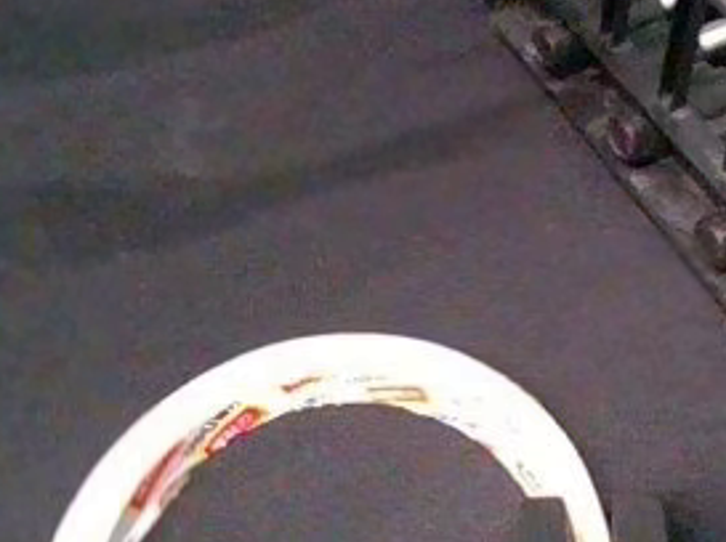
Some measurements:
> Distance from camera to the white tape @ [344, 365]: does it exceed 10 centimetres?
Yes
> how far apart the point at [687, 142] and the point at [612, 274]
(in centimeters) No need to be exact. Digits only.
3
